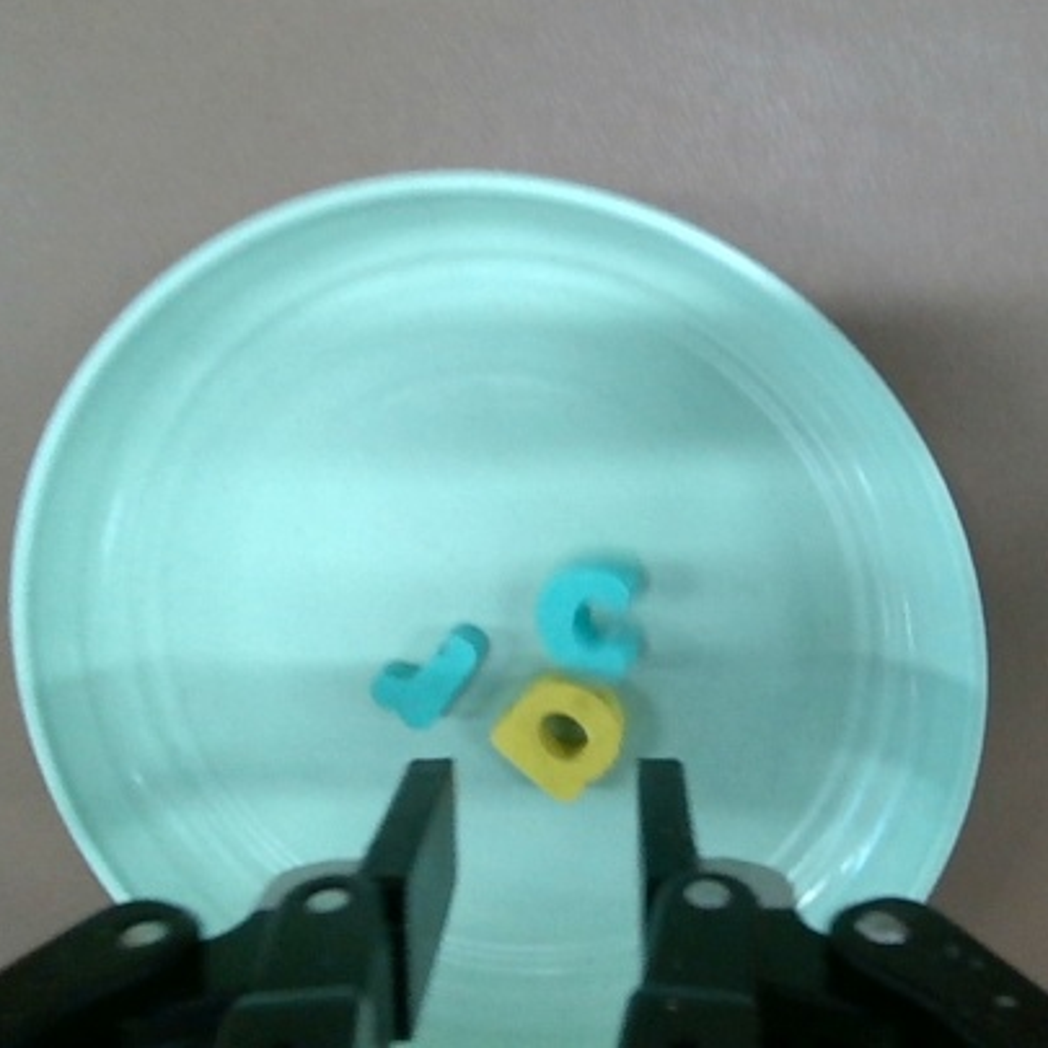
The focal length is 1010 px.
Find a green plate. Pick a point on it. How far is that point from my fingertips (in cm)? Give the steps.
Where the fingertips would meet: at (540, 817), depth: about 16.4 cm
Green plate: at (425, 389), depth: about 20.3 cm
Forward = object depth - fingertip depth = 20.3 - 16.4 = 3.9 cm
Right of the fingertips: about -2.6 cm
Down from the fingertips: about -7.2 cm
Distance = sqrt(forward^2 + right^2 + down^2) = sqrt(3.9^2 + (-2.6)^2 + (-7.2)^2) = 8.6 cm
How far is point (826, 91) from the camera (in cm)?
19.3
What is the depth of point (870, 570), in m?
0.20
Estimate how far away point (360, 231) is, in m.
0.19
